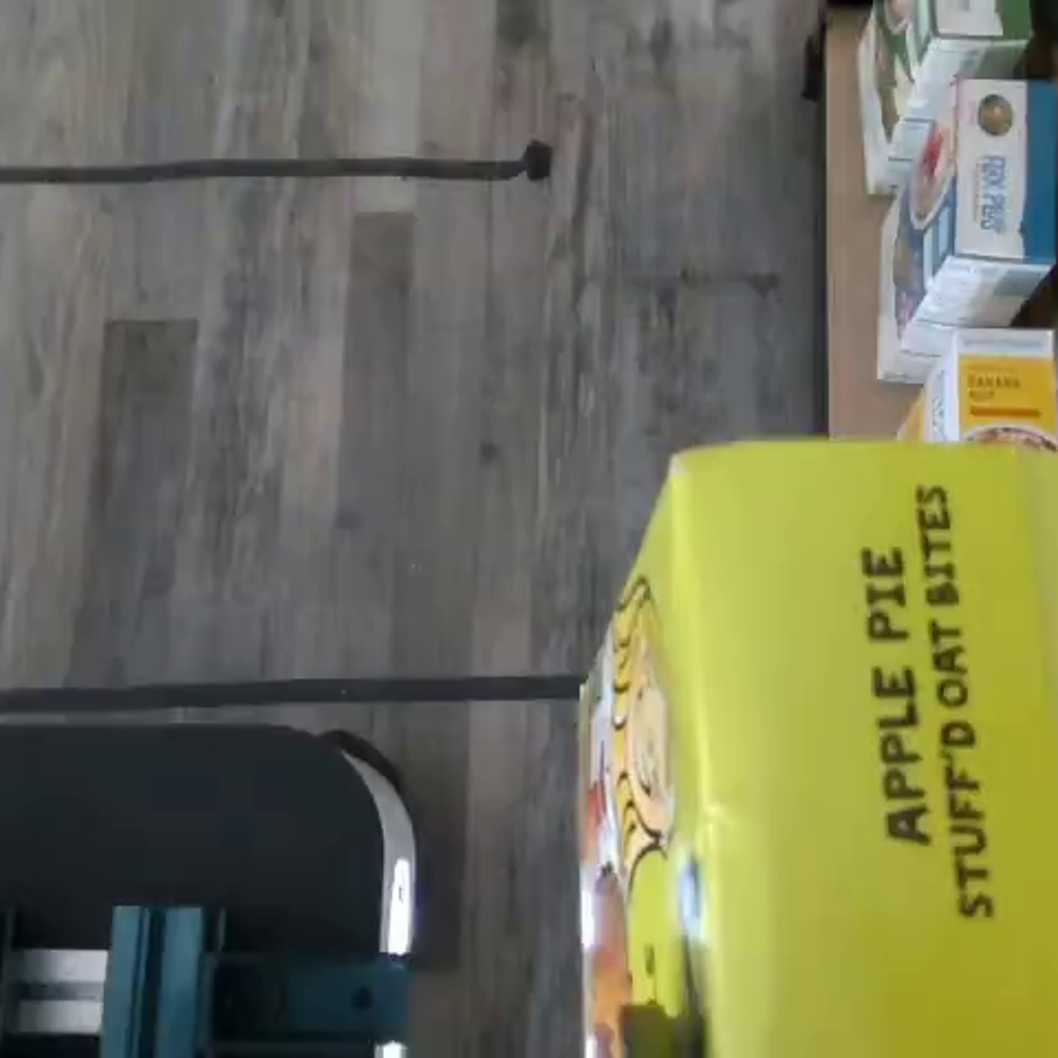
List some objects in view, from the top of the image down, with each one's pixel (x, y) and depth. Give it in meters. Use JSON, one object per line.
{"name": "green and white box", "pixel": [911, 51], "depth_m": 0.900}
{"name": "white and yellow box", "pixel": [966, 243], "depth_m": 0.821}

